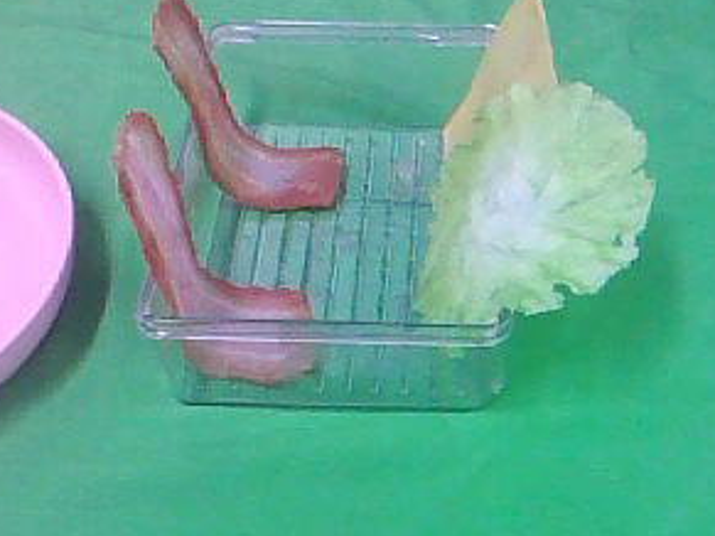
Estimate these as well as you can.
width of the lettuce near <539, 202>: 85 mm.
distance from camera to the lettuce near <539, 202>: 446 mm.
